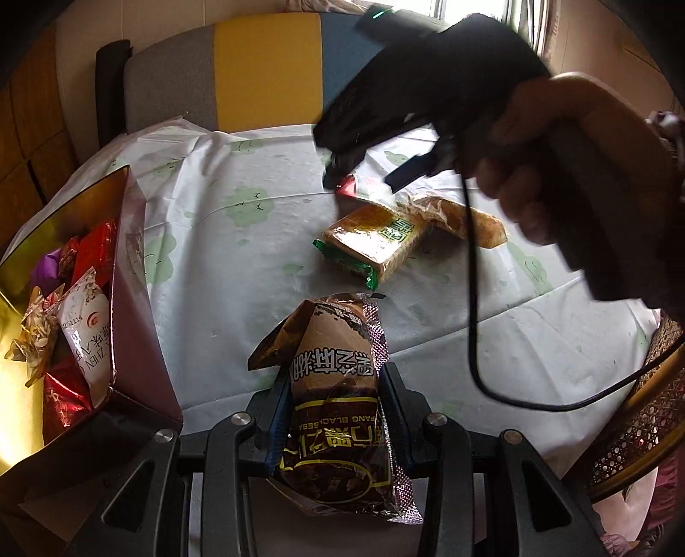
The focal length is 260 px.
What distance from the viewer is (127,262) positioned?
0.115 m

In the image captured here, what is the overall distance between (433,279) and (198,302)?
0.158m

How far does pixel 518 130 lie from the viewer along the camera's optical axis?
7.3 centimetres

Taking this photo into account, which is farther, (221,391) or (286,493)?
(221,391)

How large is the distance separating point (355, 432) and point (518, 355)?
12.6 cm

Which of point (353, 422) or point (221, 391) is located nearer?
point (353, 422)

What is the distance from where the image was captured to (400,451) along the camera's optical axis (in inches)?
2.78

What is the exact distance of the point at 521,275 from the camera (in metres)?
0.189

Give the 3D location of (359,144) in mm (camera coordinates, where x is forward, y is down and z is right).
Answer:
(138, -93, 14)

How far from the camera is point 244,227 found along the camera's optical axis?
195mm

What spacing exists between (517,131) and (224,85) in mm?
970

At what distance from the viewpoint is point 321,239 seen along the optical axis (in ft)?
0.546

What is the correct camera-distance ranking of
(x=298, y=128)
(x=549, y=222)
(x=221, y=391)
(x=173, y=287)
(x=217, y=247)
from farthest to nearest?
1. (x=298, y=128)
2. (x=217, y=247)
3. (x=173, y=287)
4. (x=221, y=391)
5. (x=549, y=222)

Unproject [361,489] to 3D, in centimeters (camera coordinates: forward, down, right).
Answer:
(7.5, 6.7, 0.9)

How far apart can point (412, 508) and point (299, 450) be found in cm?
5.3

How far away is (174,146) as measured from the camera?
0.331 meters

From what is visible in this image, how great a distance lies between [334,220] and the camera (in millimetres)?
208

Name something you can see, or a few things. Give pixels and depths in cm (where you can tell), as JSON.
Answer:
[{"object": "white packet", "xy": [364, 188]}, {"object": "cracker packet", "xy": [376, 240], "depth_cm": 16.7}, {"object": "pastry packet", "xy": [462, 218], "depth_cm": 17.7}, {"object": "woven chair", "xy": [642, 398]}, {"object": "brown black-sesame snack packet", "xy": [338, 398], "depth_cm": 9.0}]
